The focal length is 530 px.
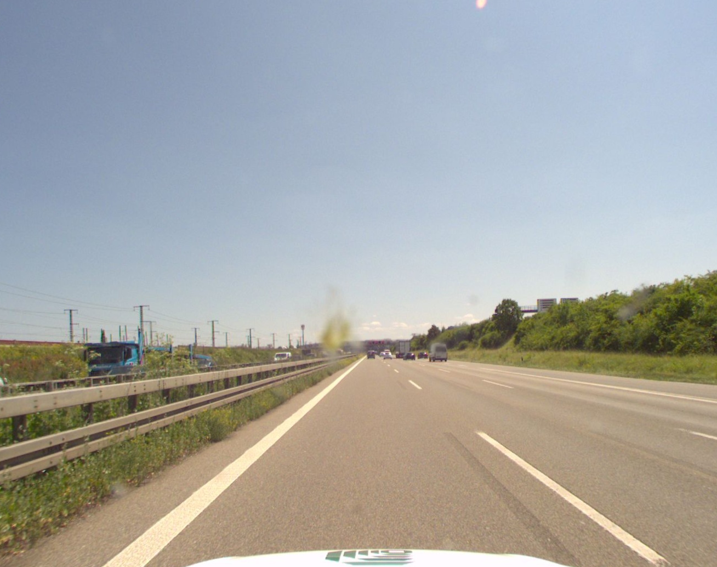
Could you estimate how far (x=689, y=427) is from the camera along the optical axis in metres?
9.61

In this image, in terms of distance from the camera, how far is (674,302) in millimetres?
38589

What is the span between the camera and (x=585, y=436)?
887 centimetres

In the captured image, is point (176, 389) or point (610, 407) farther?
point (610, 407)

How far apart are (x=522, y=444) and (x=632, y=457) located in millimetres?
1597

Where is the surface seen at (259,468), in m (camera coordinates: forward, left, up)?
(6.85, 1.33, -2.43)

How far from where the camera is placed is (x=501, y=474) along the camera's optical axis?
6272 millimetres

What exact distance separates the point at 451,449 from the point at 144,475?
4339mm

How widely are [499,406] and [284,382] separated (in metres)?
8.06

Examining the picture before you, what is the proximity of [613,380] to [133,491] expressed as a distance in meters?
24.1

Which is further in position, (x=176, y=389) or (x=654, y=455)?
(x=176, y=389)

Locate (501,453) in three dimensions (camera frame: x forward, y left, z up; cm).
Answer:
(767, -212, -250)

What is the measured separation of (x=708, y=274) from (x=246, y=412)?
4268cm

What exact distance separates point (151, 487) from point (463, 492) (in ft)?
11.7

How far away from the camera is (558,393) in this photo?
59.0ft

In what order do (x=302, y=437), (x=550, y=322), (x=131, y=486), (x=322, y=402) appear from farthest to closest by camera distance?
(x=550, y=322) → (x=322, y=402) → (x=302, y=437) → (x=131, y=486)

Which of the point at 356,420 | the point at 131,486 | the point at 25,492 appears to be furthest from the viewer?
the point at 356,420

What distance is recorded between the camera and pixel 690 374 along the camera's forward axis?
2529 centimetres

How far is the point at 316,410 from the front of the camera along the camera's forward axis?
45.6ft

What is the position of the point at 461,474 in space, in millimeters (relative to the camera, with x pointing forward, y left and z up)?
(6263, -1260, -2308)

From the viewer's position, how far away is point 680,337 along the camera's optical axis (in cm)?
3691

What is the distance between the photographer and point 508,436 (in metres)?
9.04

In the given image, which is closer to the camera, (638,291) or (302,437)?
(302,437)
